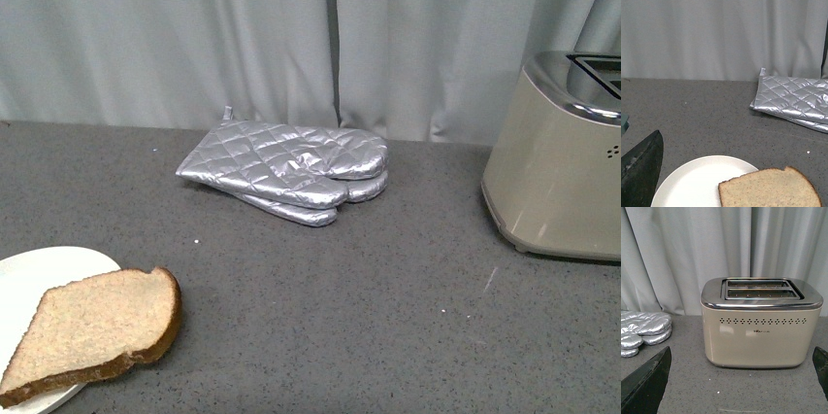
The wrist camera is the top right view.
1. Find the distance between the plate at pixel (691, 195) and the camera. Answer in millimetres. Roughly is fine.
Approximately 347mm.
2. How far must I translate sideways so my jaws align with the plate at pixel (691, 195), in millimetres? Roughly is fine.
Left 75mm.
